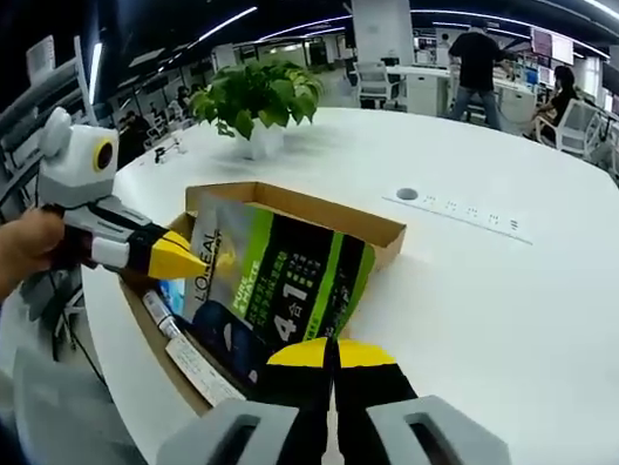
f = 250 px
Looking at this photo, what's the depth of the spot at pixel (186, 130)? Answer in feet. Answer in JSON. Answer: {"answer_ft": 4.8}
Tell me the distance between the camera and the spot at pixel (311, 113). Answer in feet. Answer in JSON. Answer: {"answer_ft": 2.0}
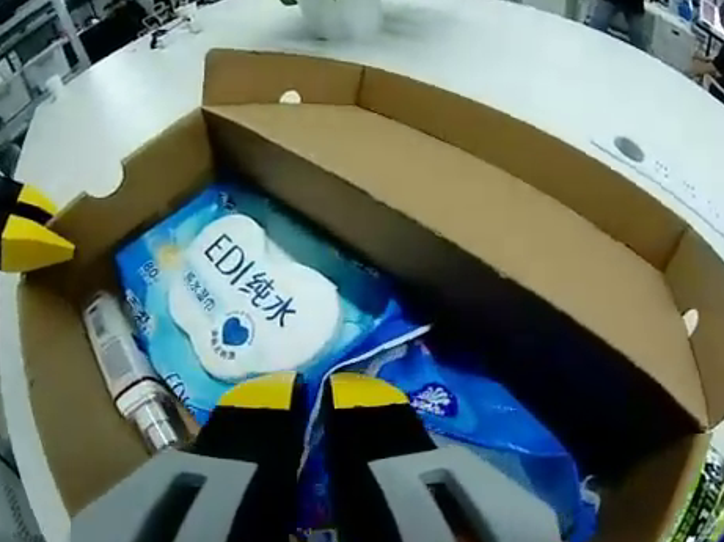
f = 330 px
Looking at this photo, what's the depth of the spot at pixel (165, 316)? Answer in feet. Answer in JSON. Answer: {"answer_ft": 0.5}
Tell me the distance between the camera and the spot at pixel (374, 294). Answer in feet. Answer in JSON. Answer: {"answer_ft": 0.5}
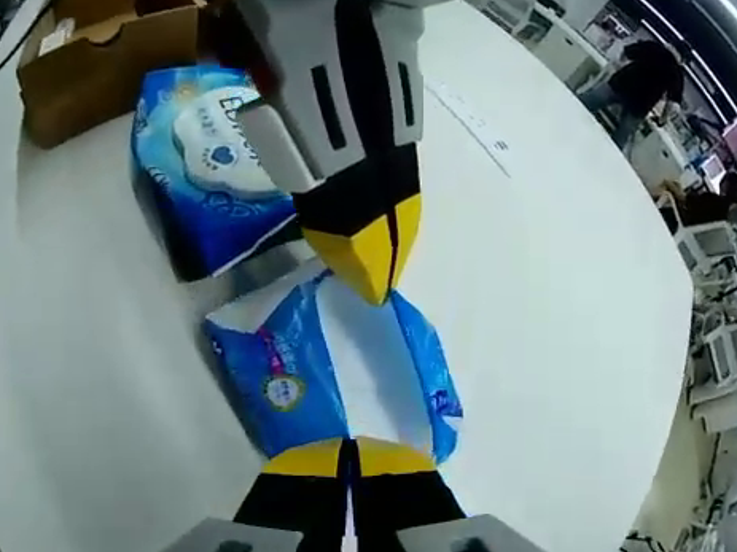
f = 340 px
Looking at this photo, what's the depth of the spot at pixel (436, 158)? Answer in feet. Answer in JSON. Answer: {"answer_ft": 1.0}
Tell me the distance between the camera and the spot at pixel (304, 436). Answer in feet. Answer in JSON. Answer: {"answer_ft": 0.4}
